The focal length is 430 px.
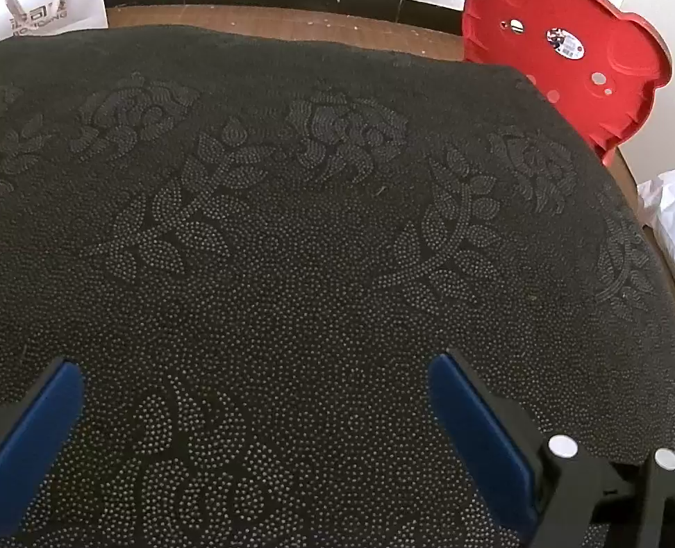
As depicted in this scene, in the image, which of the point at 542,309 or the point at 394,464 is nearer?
the point at 394,464

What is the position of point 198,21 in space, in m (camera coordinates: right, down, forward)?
(-0.438, -0.851, 1.196)

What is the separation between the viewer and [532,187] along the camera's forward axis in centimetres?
30.5

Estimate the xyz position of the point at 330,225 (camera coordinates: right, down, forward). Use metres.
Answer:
(-0.004, -0.028, 0.249)

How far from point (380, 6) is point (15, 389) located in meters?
1.59

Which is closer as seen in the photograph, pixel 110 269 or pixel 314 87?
pixel 110 269

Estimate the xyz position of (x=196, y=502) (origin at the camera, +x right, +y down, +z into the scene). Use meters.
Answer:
(-0.056, 0.100, 0.158)

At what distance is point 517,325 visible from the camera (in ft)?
0.77

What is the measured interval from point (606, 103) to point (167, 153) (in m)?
0.60

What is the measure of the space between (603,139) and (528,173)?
0.40 m

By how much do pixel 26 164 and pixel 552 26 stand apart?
63.3 cm

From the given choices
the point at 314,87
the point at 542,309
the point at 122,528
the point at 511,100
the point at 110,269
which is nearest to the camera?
the point at 122,528

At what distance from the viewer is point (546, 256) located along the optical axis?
0.27 m

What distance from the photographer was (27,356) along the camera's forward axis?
17.0 centimetres

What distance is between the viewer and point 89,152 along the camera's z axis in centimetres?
24.7

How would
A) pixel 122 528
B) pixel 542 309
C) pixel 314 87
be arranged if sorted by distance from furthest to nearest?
pixel 314 87 → pixel 542 309 → pixel 122 528

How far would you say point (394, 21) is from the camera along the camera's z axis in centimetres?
138.2

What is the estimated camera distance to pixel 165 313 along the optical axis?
0.20m

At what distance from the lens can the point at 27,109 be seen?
0.857 feet

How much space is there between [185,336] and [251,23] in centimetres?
135.8

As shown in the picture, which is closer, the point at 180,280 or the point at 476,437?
the point at 476,437

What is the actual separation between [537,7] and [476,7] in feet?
0.40

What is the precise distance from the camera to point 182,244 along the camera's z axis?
0.22 meters
